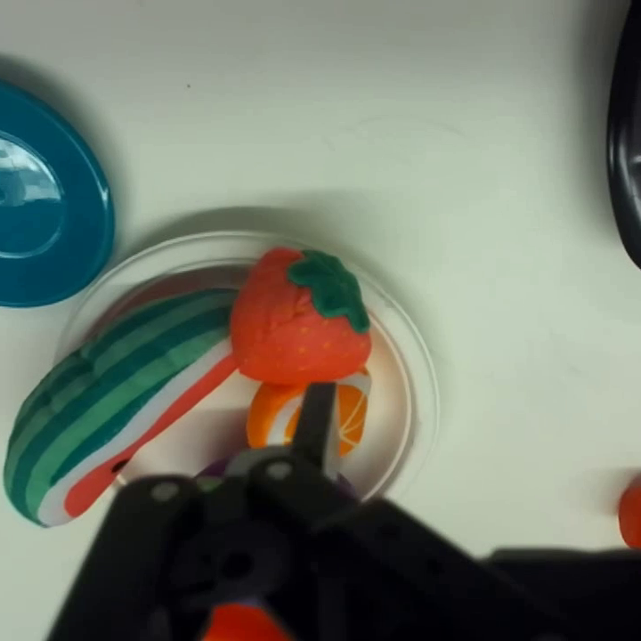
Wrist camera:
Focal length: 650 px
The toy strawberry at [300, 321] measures 2 in across.
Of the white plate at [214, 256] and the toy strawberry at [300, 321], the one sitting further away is the white plate.
